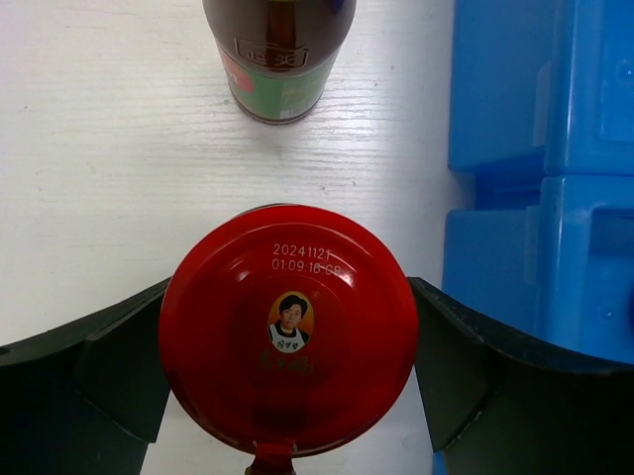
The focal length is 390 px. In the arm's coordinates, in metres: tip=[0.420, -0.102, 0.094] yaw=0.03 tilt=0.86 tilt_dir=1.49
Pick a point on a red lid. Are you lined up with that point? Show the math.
Red lid: at (289, 346)
Where the gripper would land if it went straight down: (295, 284)
Gap right in the image ≈ -0.006 m
Gap up in the image ≈ -0.008 m
Image right, in the arm's axes = (cos(yaw), sin(yaw)) = (cos(0.03), sin(0.03)) = (1.000, 0.030)
Image up, in the arm's axes = (-sin(yaw), cos(yaw)) = (-0.030, 1.000)
Move = gap right × image right + gap up × image up = -0.006 × (1.000, 0.030) + (-0.008) × (-0.030, 1.000) = (-0.006, -0.008) m
Target = tip + move = (0.420, -0.102) + (-0.006, -0.008) = (0.414, -0.110) m
Length of the move = √((-0.006)² + (-0.008)²) = 0.010 m
Lined up (within 0.02 m)? 0.010 < 0.02, so yes
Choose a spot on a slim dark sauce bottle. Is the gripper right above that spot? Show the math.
Slim dark sauce bottle: at (279, 59)
Where the gripper would land if it went straight down: (295, 284)
Gap right in the image ≈ -0.007 m
Gap up in the image ≈ 0.078 m
Image right, in the arm's axes = (cos(yaw), sin(yaw)) = (cos(0.03), sin(0.03)) = (1.000, 0.030)
Image up, in the arm's axes = (-sin(yaw), cos(yaw)) = (-0.030, 1.000)
Move = gap right × image right + gap up × image up = -0.007 × (1.000, 0.030) + 0.078 × (-0.030, 1.000) = (-0.009, 0.078) m
Target = tip + move = (0.420, -0.102) + (-0.009, 0.078) = (0.411, -0.024) m
Length of the move = √((-0.009)² + 0.078²) = 0.079 m
Lined up (within 0.02 m)? 0.079 ≥ 0.02, so no
